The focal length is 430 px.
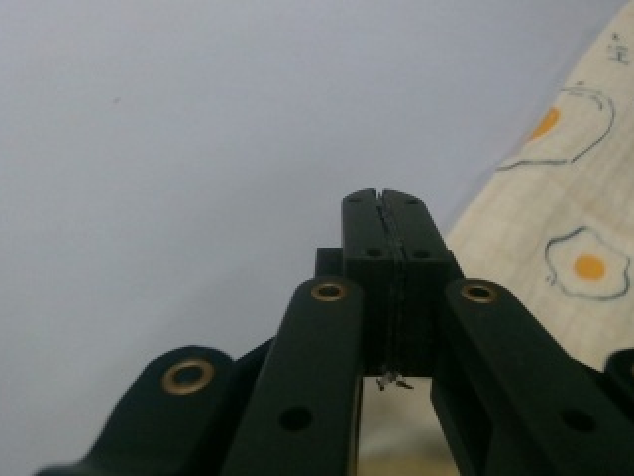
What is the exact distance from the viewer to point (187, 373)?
0.210ft

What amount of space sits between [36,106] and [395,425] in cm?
21.2

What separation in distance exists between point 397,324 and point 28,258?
145mm

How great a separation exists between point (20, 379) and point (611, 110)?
0.268 metres

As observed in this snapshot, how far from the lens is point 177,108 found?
0.685 feet

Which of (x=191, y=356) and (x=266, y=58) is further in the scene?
(x=266, y=58)

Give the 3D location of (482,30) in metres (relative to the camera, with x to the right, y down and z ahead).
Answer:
(0.095, -0.119, 0.240)

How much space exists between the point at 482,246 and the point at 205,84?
0.154 meters

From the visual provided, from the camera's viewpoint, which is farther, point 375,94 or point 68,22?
point 68,22

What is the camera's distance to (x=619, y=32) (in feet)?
0.772

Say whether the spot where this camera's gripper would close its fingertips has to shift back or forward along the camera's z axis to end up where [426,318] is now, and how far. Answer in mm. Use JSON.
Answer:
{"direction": "back", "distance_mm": 24}

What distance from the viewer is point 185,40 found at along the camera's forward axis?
23.8 centimetres

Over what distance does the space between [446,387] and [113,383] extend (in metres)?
0.107

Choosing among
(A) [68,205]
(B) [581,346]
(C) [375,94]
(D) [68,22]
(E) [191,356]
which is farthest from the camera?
(D) [68,22]

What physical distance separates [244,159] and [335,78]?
0.227 ft

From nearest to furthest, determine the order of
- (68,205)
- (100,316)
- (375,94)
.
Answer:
1. (100,316)
2. (68,205)
3. (375,94)

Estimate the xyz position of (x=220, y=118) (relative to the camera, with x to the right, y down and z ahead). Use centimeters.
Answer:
(-4.4, -5.6, 20.4)

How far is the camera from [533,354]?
0.197ft

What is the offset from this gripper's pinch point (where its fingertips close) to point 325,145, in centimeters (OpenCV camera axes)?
(-0.9, -3.7, 8.6)

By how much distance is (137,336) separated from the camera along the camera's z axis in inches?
5.78

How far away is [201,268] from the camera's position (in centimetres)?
16.0

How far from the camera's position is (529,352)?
61 mm

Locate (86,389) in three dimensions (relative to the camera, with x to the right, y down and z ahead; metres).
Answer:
(-0.071, 0.047, 0.138)

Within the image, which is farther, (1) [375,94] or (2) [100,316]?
(1) [375,94]

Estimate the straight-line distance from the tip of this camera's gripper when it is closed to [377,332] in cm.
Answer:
3.2

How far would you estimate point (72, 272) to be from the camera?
0.529 ft

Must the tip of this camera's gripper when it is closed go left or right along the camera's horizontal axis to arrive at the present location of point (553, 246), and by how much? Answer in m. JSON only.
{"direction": "right", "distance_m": 0.079}
